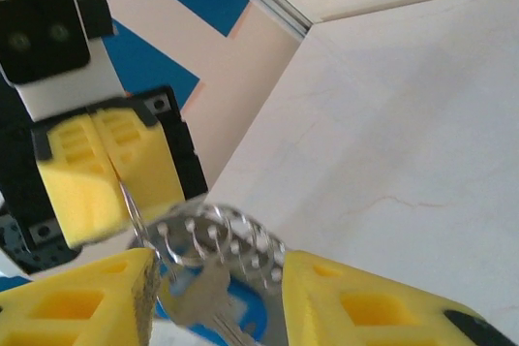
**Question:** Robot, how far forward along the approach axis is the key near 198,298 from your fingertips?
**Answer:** 0.024 meters

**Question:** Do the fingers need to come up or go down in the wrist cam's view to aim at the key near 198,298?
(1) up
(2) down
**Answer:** (2) down

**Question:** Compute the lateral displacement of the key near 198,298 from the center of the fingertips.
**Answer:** left: 0.008 meters

